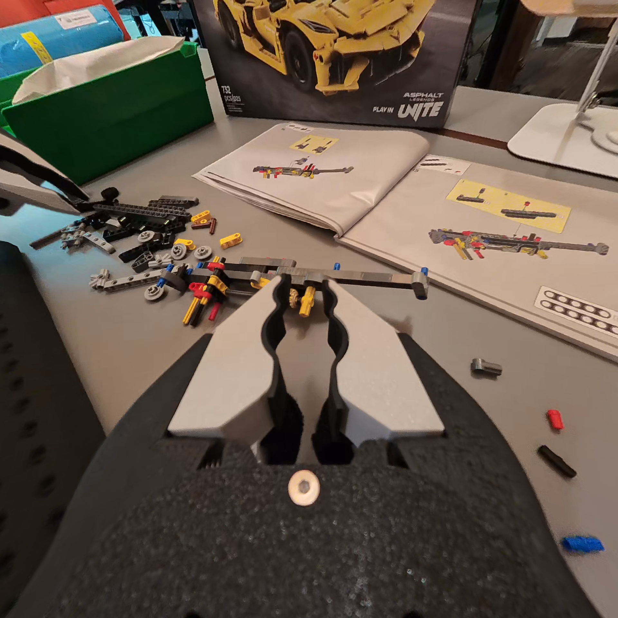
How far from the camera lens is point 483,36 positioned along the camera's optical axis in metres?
1.865

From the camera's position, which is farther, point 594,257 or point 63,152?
point 63,152

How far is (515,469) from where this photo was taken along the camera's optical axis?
2.20 inches

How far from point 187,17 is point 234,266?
342.5cm

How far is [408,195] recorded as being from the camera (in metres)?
0.286

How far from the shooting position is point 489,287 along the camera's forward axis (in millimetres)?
207

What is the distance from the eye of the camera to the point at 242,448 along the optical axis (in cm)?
5.9

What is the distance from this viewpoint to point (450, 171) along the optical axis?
30.1 centimetres

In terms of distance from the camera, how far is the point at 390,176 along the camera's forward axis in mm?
293

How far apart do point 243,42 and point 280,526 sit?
0.563 m

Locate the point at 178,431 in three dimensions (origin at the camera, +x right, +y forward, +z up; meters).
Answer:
(-0.032, 0.064, -0.030)

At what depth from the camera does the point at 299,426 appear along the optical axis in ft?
0.550

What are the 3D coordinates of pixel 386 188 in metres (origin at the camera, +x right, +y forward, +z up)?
(0.085, 0.285, 0.132)

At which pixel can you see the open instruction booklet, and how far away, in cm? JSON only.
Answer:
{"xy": [485, 217], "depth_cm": 25.2}

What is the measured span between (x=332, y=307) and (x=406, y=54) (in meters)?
0.396

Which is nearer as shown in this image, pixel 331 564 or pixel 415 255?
pixel 331 564

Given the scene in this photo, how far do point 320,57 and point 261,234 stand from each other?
291 mm

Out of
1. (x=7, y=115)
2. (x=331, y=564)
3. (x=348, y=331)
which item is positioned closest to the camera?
(x=331, y=564)
